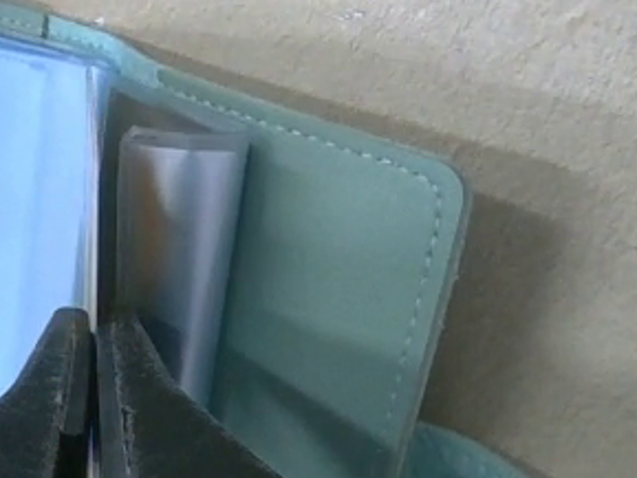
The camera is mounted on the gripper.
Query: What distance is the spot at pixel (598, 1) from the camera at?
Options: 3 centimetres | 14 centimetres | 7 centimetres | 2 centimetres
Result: 14 centimetres
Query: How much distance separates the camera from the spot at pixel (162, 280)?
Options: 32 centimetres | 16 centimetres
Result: 16 centimetres
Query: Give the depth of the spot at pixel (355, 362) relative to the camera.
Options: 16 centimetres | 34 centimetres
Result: 16 centimetres
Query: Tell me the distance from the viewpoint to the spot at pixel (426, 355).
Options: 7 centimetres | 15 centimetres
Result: 15 centimetres
